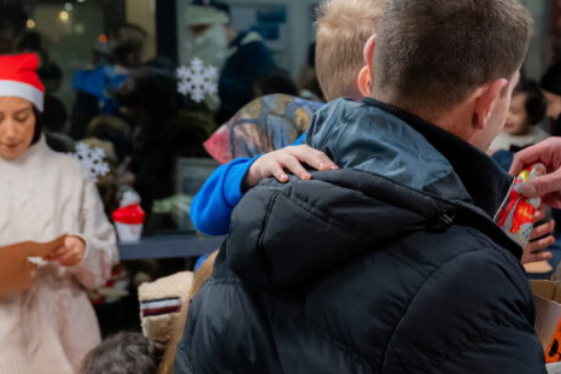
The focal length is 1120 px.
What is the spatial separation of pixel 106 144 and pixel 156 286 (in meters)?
1.81

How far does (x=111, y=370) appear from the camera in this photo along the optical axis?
124 inches

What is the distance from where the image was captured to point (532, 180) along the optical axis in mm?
2329

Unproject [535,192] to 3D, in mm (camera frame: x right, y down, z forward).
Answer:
(538, 12, 2331)

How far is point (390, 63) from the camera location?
168 centimetres

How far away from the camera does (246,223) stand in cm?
163

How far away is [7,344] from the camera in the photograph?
180 inches

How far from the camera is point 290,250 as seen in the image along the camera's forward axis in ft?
5.09

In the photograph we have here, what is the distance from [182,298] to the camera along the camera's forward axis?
313 centimetres

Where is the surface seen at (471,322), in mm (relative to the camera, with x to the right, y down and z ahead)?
(257, 183, 1496)

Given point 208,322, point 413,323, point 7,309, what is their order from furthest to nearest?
point 7,309 → point 208,322 → point 413,323

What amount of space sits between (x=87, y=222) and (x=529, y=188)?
2.81 meters

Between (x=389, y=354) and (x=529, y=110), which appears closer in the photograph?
(x=389, y=354)

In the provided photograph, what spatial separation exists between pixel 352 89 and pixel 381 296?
1345 mm

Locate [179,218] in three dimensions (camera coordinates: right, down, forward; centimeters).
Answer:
(-46, 15, 516)

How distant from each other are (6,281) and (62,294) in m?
0.29

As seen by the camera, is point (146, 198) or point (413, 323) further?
point (146, 198)

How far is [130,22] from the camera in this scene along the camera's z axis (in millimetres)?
5044

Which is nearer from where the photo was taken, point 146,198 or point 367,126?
point 367,126

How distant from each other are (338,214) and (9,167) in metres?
3.41

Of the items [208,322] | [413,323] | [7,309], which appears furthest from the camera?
[7,309]

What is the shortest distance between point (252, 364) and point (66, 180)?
10.6 feet

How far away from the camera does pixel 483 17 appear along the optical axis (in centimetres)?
164
